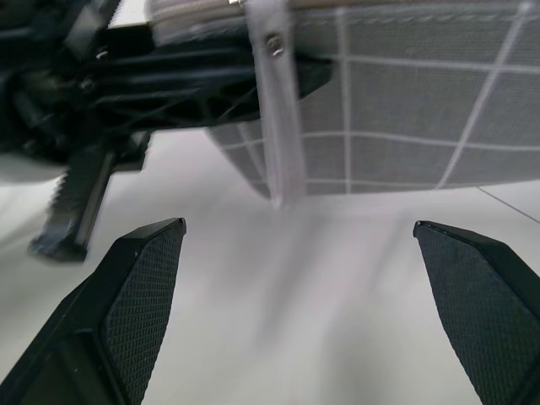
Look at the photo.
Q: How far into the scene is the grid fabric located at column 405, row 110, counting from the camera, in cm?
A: Maybe 12.7 cm.
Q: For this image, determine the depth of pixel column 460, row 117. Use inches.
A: The camera is 5.1 in from pixel column 460, row 117.
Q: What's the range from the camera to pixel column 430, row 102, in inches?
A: Depth: 4.8 in.
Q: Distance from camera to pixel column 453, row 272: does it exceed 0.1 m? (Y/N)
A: N
